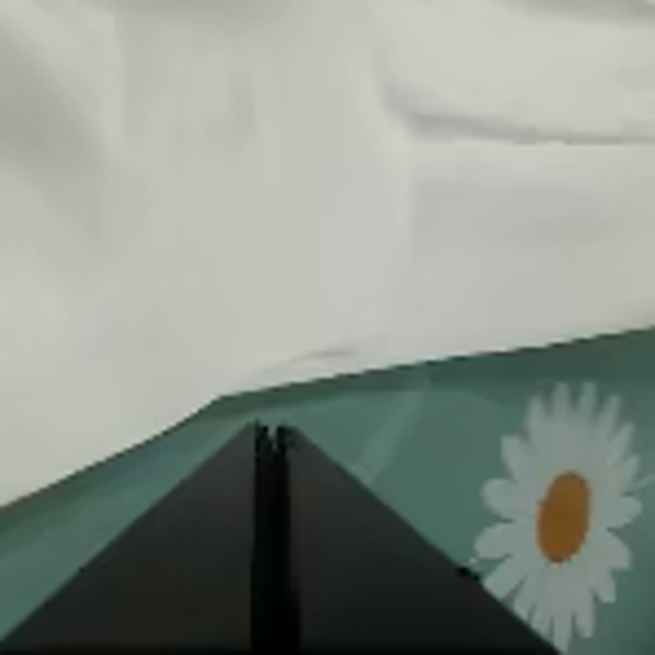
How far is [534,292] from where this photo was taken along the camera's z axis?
43.5cm

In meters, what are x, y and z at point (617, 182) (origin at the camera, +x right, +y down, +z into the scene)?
(0.129, -0.065, 0.472)

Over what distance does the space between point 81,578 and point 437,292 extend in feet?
0.923

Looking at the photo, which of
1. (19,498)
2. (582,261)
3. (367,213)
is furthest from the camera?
(582,261)

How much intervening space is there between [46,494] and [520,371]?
214 mm

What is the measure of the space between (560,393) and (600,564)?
0.281 feet

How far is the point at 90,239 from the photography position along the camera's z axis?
293mm

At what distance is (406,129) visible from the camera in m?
0.378

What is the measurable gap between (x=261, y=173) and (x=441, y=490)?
0.145m

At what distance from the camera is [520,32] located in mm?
420

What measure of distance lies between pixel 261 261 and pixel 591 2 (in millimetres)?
213

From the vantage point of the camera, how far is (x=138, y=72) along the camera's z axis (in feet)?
0.984

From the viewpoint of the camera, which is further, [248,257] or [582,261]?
[582,261]

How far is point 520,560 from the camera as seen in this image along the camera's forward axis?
0.438 metres

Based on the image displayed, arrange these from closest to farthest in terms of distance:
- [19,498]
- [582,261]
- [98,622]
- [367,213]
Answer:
1. [98,622]
2. [19,498]
3. [367,213]
4. [582,261]

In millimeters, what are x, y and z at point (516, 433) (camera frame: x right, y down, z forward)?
(76, 43, 432)

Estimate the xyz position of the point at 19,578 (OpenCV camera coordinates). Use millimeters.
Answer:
(-83, 68, 284)

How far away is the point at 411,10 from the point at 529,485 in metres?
0.197

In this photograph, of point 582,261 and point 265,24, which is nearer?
point 265,24

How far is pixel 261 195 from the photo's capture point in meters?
0.334

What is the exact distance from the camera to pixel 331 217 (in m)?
0.355

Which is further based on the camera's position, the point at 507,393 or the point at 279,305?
the point at 507,393

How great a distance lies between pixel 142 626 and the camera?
0.390 feet
